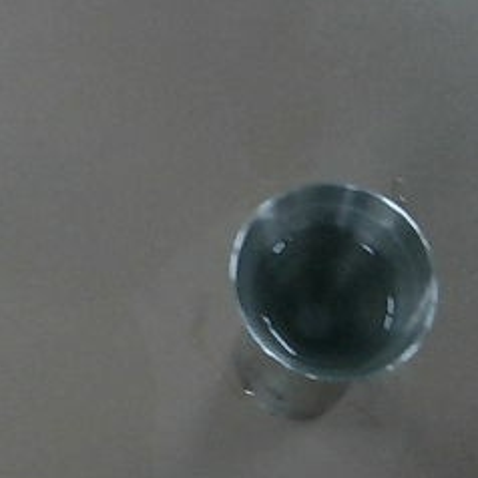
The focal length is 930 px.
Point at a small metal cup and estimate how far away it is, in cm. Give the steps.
Location: (356, 248)
Opposite edges: (240, 305), (436, 293)
Size in the image = sqrt((436 - 240)^2 + (305 - 293)^2) = 196 px
True size ≈ 4.8 cm
Distance = focal length * true size / size in the image = 930 * 4.8 / 196 = 22.8 cm
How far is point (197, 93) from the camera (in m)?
0.371
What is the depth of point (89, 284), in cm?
35.3
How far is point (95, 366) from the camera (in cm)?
34.4
